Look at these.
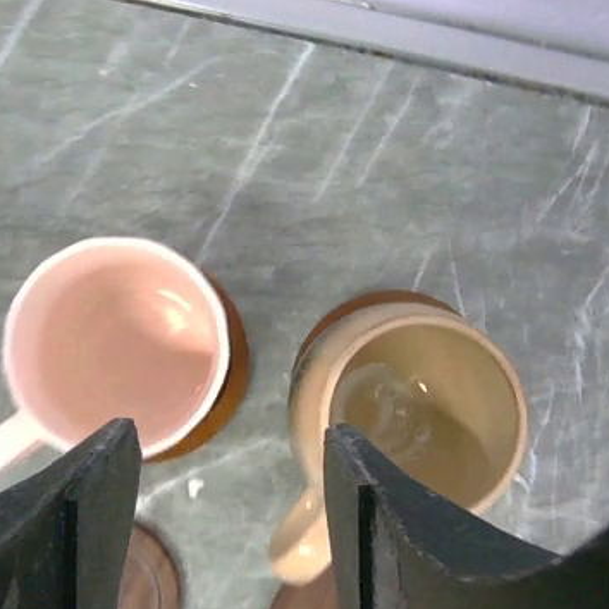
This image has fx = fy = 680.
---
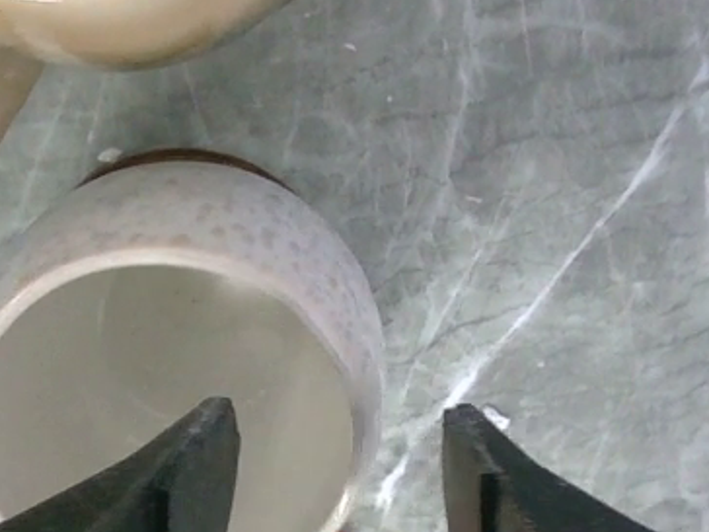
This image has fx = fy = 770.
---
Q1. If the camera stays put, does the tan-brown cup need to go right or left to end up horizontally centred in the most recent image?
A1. right

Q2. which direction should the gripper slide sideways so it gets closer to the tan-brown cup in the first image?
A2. right

